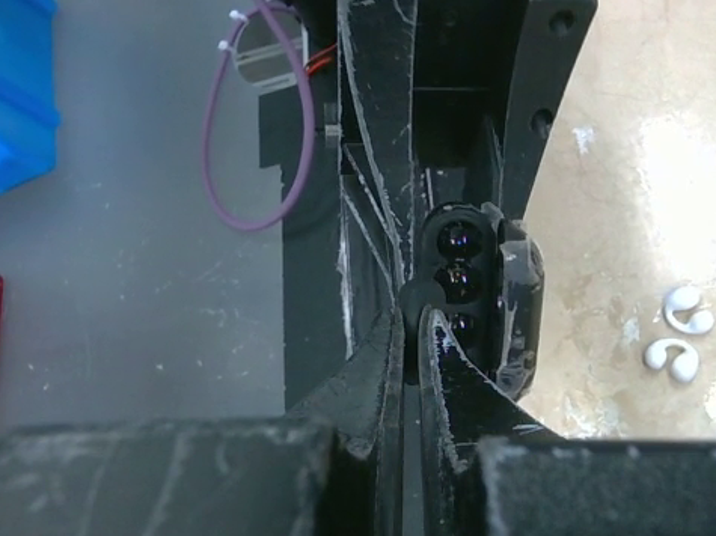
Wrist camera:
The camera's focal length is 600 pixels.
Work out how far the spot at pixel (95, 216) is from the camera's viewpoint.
Looks like 513 millimetres.
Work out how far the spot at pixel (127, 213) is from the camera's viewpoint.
Looks like 501 millimetres.
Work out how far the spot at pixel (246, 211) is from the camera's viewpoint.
Looks like 455 millimetres.
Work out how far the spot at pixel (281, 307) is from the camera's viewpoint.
Looks like 422 millimetres.
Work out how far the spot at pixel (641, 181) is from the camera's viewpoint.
Looks like 352 millimetres.
